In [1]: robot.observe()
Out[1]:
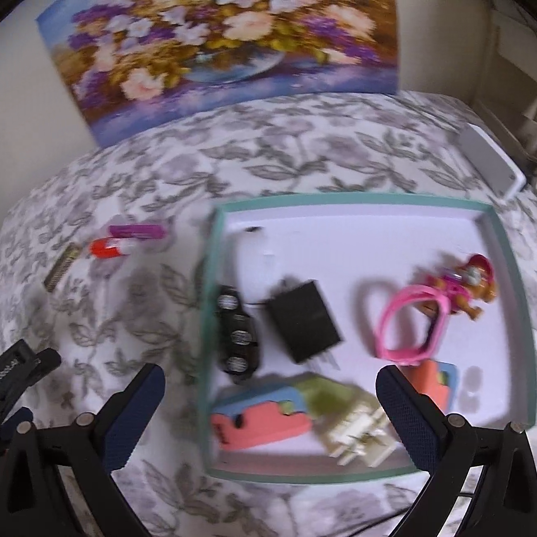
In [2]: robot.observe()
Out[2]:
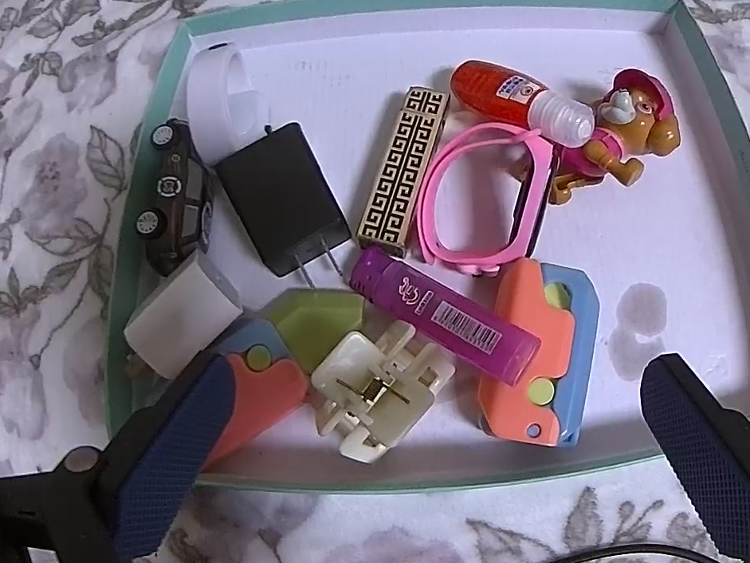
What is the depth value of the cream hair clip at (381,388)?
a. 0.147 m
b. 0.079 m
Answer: a.
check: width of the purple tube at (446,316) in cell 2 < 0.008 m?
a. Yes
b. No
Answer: b.
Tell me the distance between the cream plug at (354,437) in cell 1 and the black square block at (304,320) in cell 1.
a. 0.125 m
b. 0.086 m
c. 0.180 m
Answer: b.
